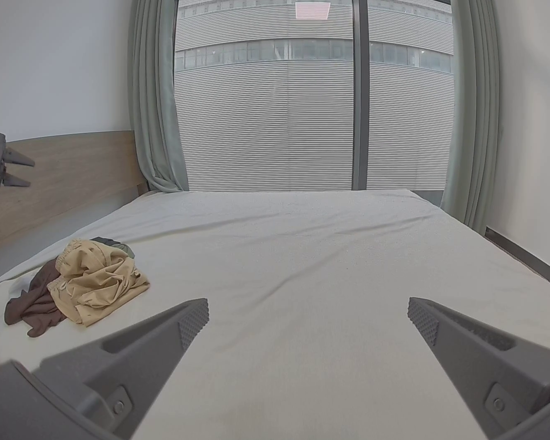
From the camera's viewpoint, the farther of the spot at (454, 33) and the spot at (448, 300) is the spot at (454, 33).
Depth comparison of the spot at (266, 167) and the spot at (305, 296): the farther is the spot at (266, 167).
The distance from the camera to the spot at (279, 185) is 63in.
Along the camera's viewing axis, the spot at (293, 245) is 30in out.
The distance between the lens and the spot at (316, 197) is 51in.
